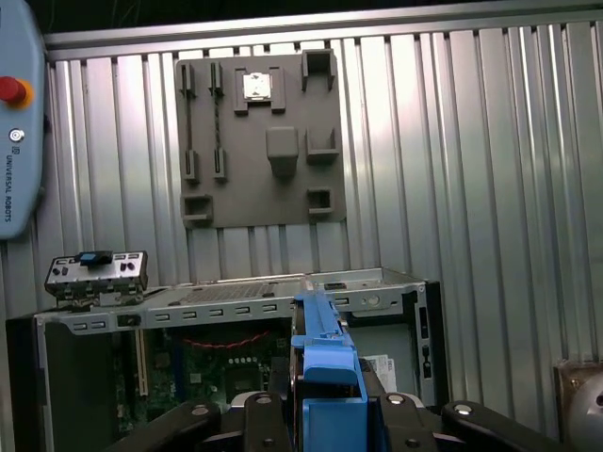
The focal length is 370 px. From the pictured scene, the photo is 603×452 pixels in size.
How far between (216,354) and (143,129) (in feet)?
0.993

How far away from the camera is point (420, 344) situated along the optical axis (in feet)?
1.031

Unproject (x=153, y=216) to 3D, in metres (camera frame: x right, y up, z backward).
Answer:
(-0.192, 0.019, -0.481)

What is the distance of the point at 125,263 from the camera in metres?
0.349

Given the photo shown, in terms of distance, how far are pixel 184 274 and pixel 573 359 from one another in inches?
20.58

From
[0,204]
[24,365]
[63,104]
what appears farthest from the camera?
[63,104]

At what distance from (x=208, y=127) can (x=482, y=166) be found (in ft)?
1.185

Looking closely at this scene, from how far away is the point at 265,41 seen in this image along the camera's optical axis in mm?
486

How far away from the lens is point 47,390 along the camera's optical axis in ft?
1.007

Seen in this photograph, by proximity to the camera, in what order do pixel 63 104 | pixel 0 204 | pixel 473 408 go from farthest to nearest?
pixel 63 104 > pixel 0 204 > pixel 473 408

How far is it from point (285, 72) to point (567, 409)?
56.6cm

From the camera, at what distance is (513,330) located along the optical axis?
0.487m

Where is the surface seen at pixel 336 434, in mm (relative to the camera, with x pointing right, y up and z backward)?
(11, -61, -111)

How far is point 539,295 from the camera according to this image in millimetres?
488

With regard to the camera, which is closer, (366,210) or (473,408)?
(473,408)

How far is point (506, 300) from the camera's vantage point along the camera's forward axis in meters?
0.487

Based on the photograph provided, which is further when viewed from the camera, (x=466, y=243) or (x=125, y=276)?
(x=466, y=243)

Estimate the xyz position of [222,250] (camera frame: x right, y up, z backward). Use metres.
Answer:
(-0.101, -0.026, -0.479)

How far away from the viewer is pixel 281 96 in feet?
1.530

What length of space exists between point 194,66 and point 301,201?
22.0 cm

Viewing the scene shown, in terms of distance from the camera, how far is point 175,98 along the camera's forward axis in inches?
18.86

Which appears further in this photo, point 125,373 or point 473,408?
point 125,373

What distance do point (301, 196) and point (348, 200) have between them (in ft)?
0.203
